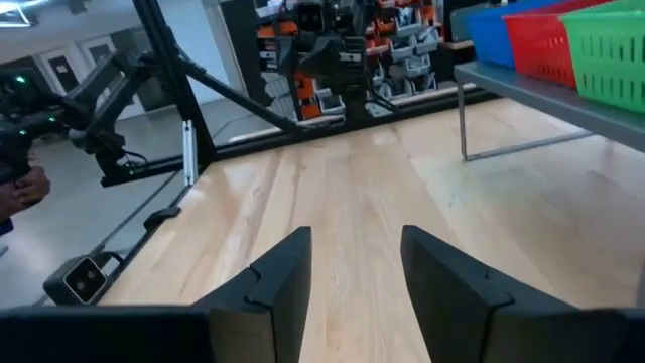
**Do you think the surface at (253, 191) or the surface at (381, 342) is closer to the camera? Reply in plain English.**
Between the surface at (253, 191) and the surface at (381, 342), the one that comes first in depth is the surface at (381, 342).

**Given 40 cm, is the surface at (583, 18) nearer the camera than that?**
Yes

**Tell me the distance from the viewpoint to the surface at (357, 104). Reply in plain English.**
The range from the camera to the surface at (357, 104) is 71.9 cm.

**Give me the range from the camera to the surface at (318, 189). Reply in plain English.**
The surface at (318, 189) sits 52.1 cm from the camera.

**What's the camera depth reading for the surface at (252, 226)? Reply in plain English.**
In this image, the depth of the surface at (252, 226) is roughly 46.5 cm.

**Give me the depth of the surface at (201, 238). Reply in plain English.**
The z-distance from the camera to the surface at (201, 238) is 47.0 cm.

